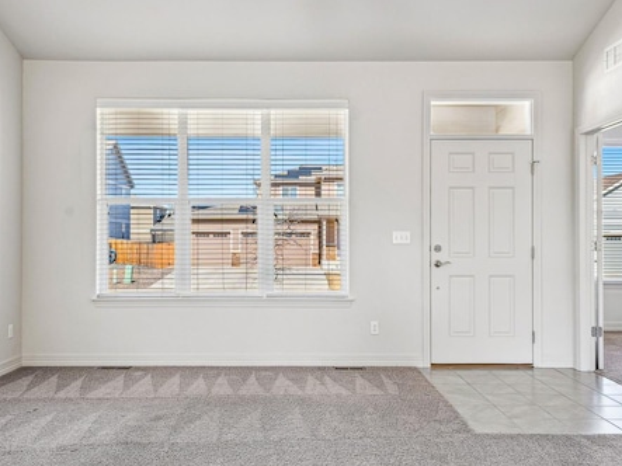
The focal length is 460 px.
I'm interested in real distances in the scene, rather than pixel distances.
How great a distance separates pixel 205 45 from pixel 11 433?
338 cm

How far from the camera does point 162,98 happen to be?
4.43 metres

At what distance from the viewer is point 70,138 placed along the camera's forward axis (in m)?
4.39

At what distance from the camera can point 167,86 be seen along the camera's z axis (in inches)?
175

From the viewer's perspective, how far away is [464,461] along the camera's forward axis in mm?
2380

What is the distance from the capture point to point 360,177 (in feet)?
14.5

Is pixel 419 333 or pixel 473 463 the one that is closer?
pixel 473 463

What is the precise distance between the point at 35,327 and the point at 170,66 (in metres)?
2.78

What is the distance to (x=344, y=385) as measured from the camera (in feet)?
12.3

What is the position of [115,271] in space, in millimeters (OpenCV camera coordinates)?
(-1879, 375, 4405)

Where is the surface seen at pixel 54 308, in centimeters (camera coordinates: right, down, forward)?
(-244, 71, 431)

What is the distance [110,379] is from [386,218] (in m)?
2.86

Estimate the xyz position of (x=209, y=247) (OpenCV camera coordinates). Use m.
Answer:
(-0.98, 0.15, 4.44)

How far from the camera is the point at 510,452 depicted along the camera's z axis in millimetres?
2489

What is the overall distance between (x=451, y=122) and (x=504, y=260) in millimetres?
1415

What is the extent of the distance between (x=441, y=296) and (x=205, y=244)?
2308mm

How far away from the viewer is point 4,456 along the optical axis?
2404mm

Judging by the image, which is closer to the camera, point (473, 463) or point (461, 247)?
point (473, 463)

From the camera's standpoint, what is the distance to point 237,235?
445 centimetres

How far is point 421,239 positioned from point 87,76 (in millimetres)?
3519
